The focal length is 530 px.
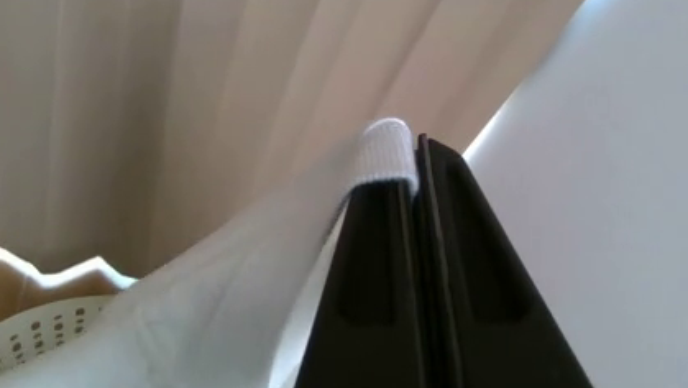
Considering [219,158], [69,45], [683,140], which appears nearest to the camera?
[683,140]

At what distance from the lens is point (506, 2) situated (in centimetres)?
81.6

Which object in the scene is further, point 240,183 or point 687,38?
point 240,183

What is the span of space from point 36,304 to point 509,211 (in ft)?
3.406

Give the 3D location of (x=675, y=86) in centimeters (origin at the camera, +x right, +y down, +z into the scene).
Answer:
(42.6, -13.9, 66.8)

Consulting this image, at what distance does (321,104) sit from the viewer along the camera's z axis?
3.142ft

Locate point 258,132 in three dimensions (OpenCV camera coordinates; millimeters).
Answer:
(-161, -116, 1004)

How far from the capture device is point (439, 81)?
0.933m

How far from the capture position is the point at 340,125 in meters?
0.998

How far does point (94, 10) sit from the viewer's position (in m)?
0.787

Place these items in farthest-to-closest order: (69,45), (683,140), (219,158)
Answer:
1. (219,158)
2. (69,45)
3. (683,140)

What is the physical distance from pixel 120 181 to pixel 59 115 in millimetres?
187

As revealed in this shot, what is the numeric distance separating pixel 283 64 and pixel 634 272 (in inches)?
23.93

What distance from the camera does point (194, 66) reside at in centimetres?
87.3

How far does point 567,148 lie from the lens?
0.832 meters

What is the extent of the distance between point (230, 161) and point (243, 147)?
52 millimetres

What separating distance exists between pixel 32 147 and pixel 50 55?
23.0 centimetres

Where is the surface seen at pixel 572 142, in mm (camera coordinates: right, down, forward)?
(354, -81, 822)

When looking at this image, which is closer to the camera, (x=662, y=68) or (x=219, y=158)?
(x=662, y=68)

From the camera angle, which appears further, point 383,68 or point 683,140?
point 383,68

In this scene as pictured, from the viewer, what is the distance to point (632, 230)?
2.316ft

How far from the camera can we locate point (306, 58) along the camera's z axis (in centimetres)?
87.6

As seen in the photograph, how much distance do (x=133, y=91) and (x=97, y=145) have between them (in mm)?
161
